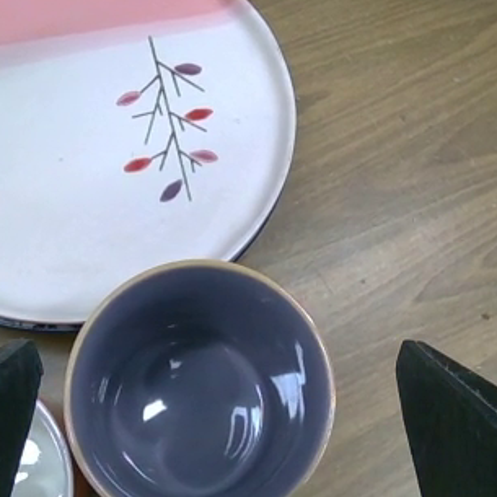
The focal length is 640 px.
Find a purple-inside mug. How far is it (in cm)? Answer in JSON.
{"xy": [197, 408], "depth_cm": 30.3}
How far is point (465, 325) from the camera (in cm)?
33.9
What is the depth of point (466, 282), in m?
0.346
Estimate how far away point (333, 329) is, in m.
0.330
